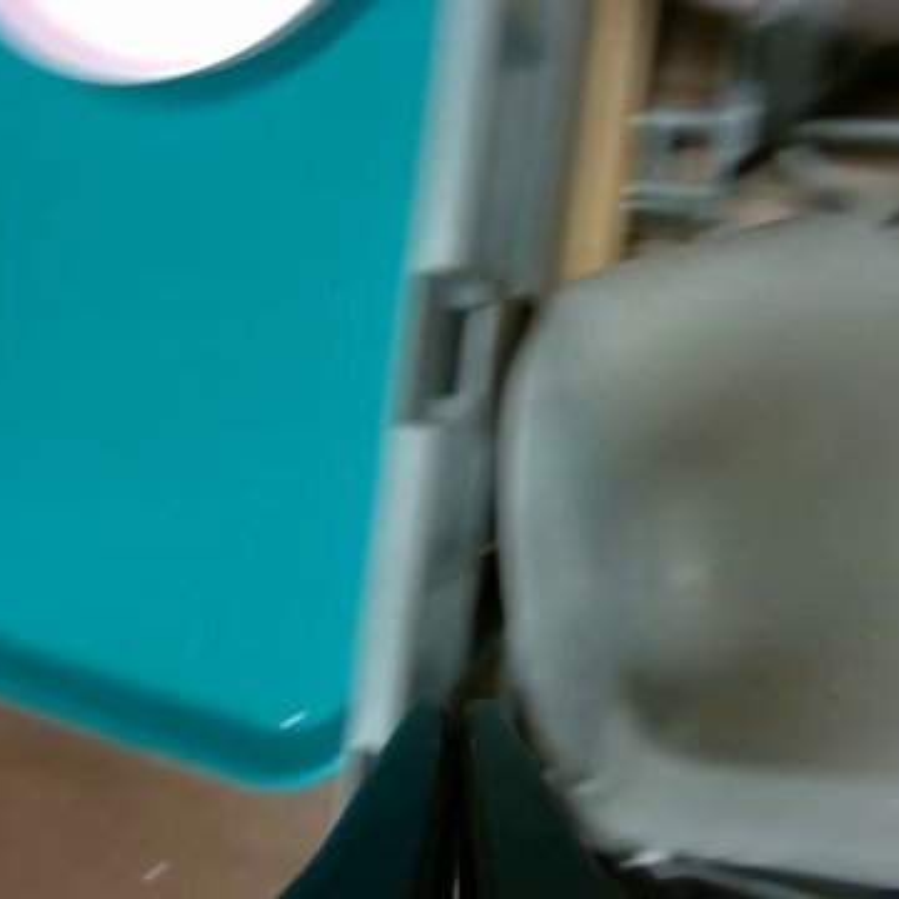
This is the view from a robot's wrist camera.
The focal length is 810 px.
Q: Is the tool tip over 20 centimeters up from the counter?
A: no
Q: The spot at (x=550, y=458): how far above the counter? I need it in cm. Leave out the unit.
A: 9.1
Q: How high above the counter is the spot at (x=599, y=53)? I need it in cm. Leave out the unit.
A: 3.2
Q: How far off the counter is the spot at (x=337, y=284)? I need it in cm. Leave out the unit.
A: 0.0
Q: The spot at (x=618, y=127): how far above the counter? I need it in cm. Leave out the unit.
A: 2.6
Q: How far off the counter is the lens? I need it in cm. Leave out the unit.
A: 24.1
